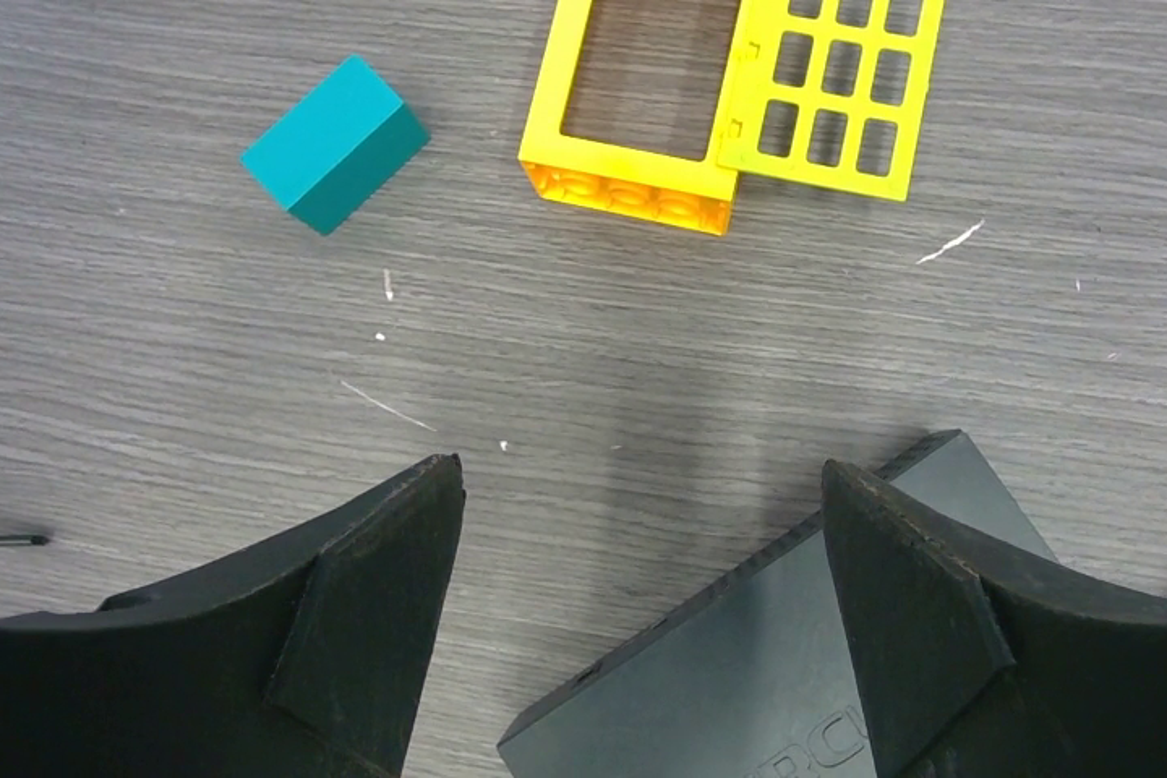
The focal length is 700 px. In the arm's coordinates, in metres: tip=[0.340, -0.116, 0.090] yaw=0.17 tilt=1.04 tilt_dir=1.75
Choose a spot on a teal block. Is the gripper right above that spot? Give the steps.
Teal block: pixel (333, 143)
Spot straight below the gripper: (647, 488)
Error right in the picture ≈ -0.096 m
Error up in the picture ≈ 0.104 m
Picture right, in the arm's axes = (cos(yaw), sin(yaw)) = (cos(0.17), sin(0.17)) = (0.986, 0.169)
Picture up, in the arm's axes = (-sin(yaw), cos(yaw)) = (-0.169, 0.986)
Move = error right × picture right + error up × picture up = -0.096 × (0.986, 0.169) + 0.104 × (-0.169, 0.986) = (-0.112, 0.086) m
Goal = tip + move = (0.340, -0.116) + (-0.112, 0.086) = (0.228, -0.030) m
Distance to move = √((-0.112)² + 0.086²) = 0.141 m
Lined up (within 0.02 m)? 0.141 ≥ 0.02, so no
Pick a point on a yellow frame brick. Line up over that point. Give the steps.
Yellow frame brick: pixel (726, 96)
Spot straight below the gripper: (647, 488)
Error right in the picture ≈ 0.024 m
Error up in the picture ≈ 0.111 m
Picture right, in the arm's axes = (cos(yaw), sin(yaw)) = (cos(0.17), sin(0.17)) = (0.986, 0.169)
Picture up, in the arm's axes = (-sin(yaw), cos(yaw)) = (-0.169, 0.986)
Move = error right × picture right + error up × picture up = 0.024 × (0.986, 0.169) + 0.111 × (-0.169, 0.986) = (0.005, 0.114) m
Goal = tip + move = (0.340, -0.116) + (0.005, 0.114) = (0.345, -0.002) m
Distance to move = √(0.005² + 0.114²) = 0.114 m
Lined up to begin with (within 0.02 m)? 0.114 ≥ 0.02, so no
